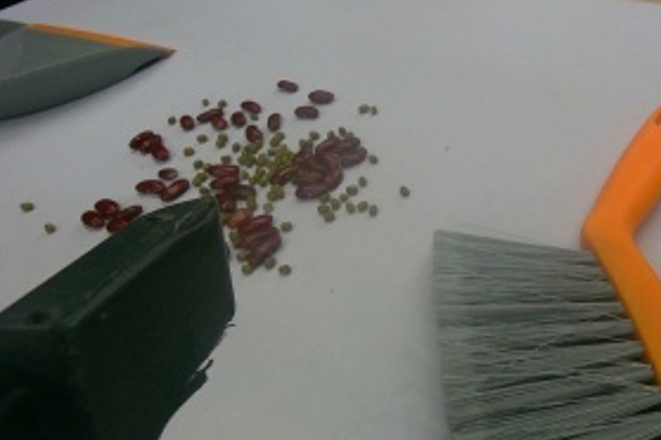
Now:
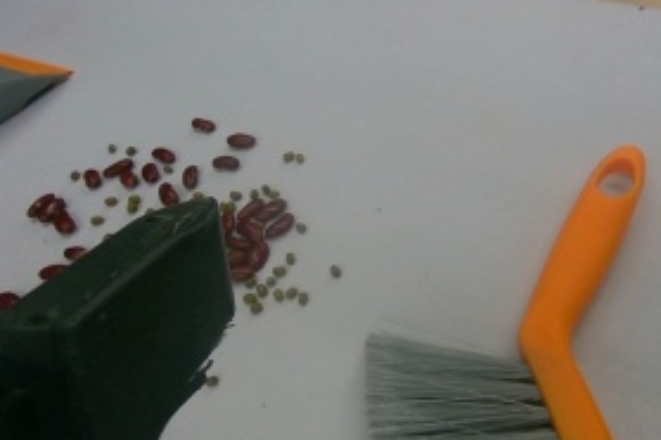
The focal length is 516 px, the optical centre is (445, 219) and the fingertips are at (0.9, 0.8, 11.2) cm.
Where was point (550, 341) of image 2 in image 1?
[614, 236]
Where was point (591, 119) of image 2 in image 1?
[647, 83]
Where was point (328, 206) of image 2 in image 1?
[399, 144]
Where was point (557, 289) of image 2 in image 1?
[620, 195]
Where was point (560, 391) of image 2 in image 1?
[625, 272]
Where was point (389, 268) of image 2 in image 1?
[456, 189]
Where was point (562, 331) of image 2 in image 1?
[626, 229]
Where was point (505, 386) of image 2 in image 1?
[570, 271]
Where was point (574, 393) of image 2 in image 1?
[639, 268]
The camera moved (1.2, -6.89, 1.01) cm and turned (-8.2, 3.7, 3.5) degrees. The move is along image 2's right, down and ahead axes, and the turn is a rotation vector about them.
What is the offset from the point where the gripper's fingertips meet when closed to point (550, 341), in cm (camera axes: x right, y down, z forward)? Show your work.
Match in image 1: (614, 236)
Lens distortion: small
With the camera's turn undone = (614, 236) rotated by (8.2, -3.7, -3.5) degrees = (577, 153)
Disparity in y = 153 − 341 = -188 px
Pixels from centre = 153 − 219 = -66 px
Depth = (focal length × move down − pixels from centre × move ahead) / disparity = (516 × (-6.89) − (-66) × 1.01) / (-188) = (-3555.24 − (-66.66)) / (-188) = -3488.58 / (-188) = 18.6 cm
Right of the camera = (x − centre x) × depth / focal length = (550 − 445) × 18.6 / 516 = 3.8 cm
Down from the camera = (y − centre y) × depth / focal length = (341 − 219) × 18.6 / 516 = 4.4 cm
From the fingertips = (right, down, depth) − fingertips = (3.8, 4.4, 18.6) − (0.9, 0.8, 11.2) = (2.9, 3.6, 7.4) cm
Between the fingers? no
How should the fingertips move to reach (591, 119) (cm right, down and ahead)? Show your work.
Match in image 1: (647, 83)
Lens distortion: small
With the camera's turn undone = (647, 83) rotated by (8.2, -3.7, -3.5) degrees = (608, -7)
Disparity in y = -7 − 119 = -126 px
Pixels from centre = -7 − 219 = -226 px
Depth = (focal length × move down − pixels from centre × move ahead) / disparity = (516 × (-6.89) − (-226) × 1.01) / (-126) = (-3555.24 − (-228.26)) / (-126) = -3326.98 / (-126) = 26.4 cm
Right of the camera = (x − centre x) × depth / focal length = (591 − 445) × 26.4 / 516 = 7.5 cm
Down from the camera = (y − centre y) × depth / focal length = (119 − 219) × 26.4 / 516 = -5.1 cm
From the fingertips = (right, down, depth) − fingertips = (7.5, -5.1, 26.4) − (0.9, 0.8, 11.2) = (6.6, -5.9, 15.2) cm
Between the fingers? no
